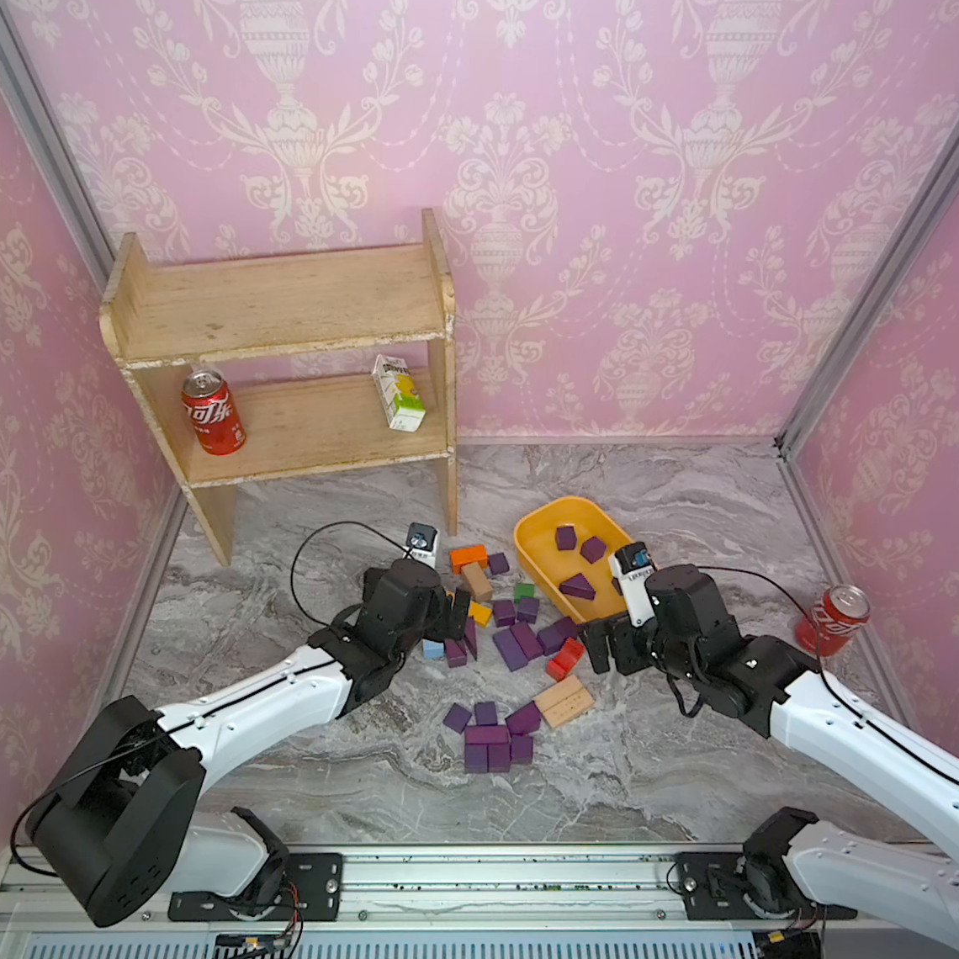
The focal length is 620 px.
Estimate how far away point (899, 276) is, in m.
0.948
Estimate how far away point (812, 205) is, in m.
0.901
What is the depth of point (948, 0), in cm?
71.6
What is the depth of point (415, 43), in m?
0.752
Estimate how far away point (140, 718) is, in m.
0.458
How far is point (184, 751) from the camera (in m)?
0.446
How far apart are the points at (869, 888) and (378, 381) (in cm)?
83.5
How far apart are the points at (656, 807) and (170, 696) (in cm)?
69.5
